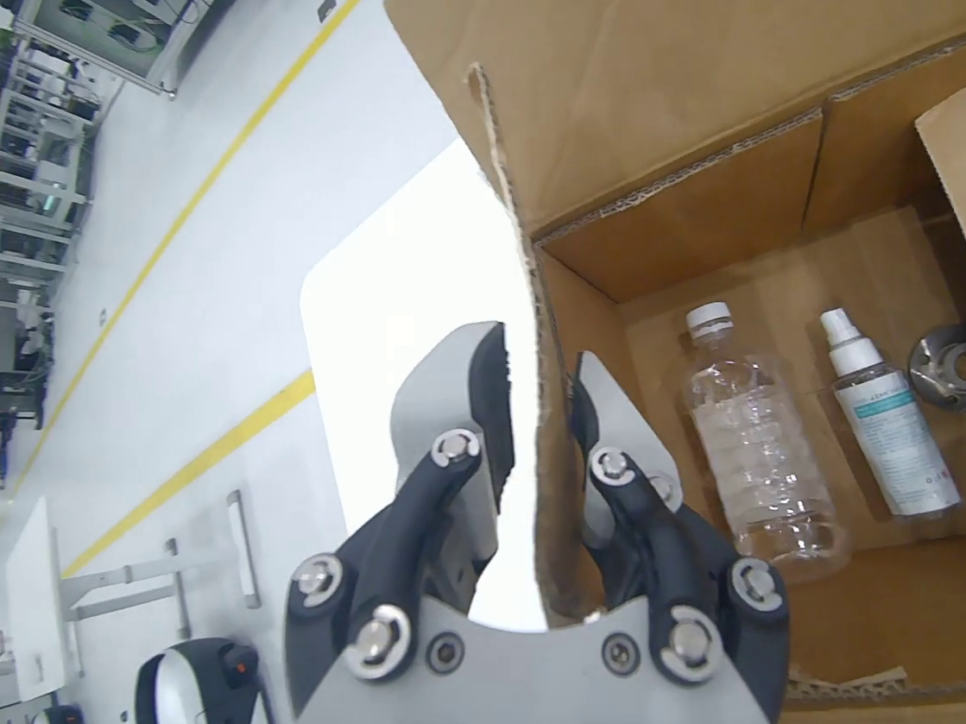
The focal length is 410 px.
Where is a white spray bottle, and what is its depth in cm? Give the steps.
Pixel: (887, 429)
Edge pixels: (833, 309), (934, 518)
Size in pixels = sqrt((934 - 833)**2 + (518 - 309)**2) = 232 px
True size ~ 14.1 cm
Distance = focal length * true size / size in pixels = 410 * 14.1 / 232 = 24.9 cm
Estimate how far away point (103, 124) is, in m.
3.11
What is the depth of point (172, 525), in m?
1.92
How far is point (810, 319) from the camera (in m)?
0.29
